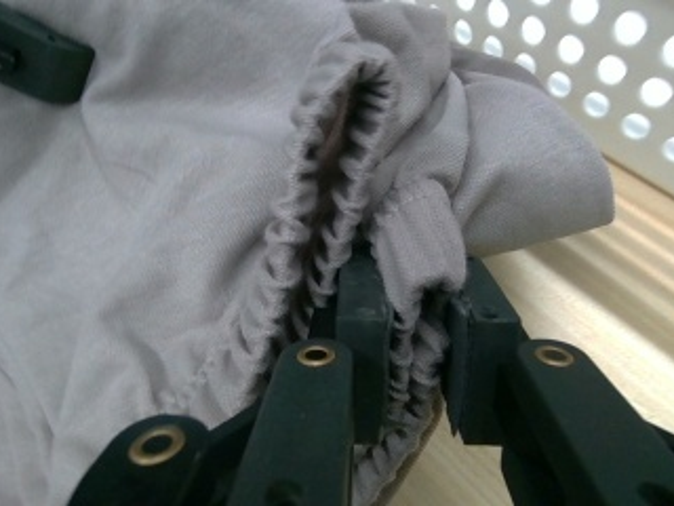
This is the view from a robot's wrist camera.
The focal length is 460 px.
**Estimate the camera's range to the point at (344, 308). Answer in inches. No need to be exact.**
3

**Could you figure out which of the point at (635, 380) and the point at (76, 142) is farther away?**
point at (76, 142)

**what is distance of the point at (165, 68) to the camera
Answer in inches. No need to be exact.**
6

**Measure the straight-line distance from the point at (76, 142) to the point at (236, 133). Answer in inches. No need to be exact.**
4

**The point at (236, 133): how much farther than the point at (531, 454)? Answer in inches. No need to be exact.**
2

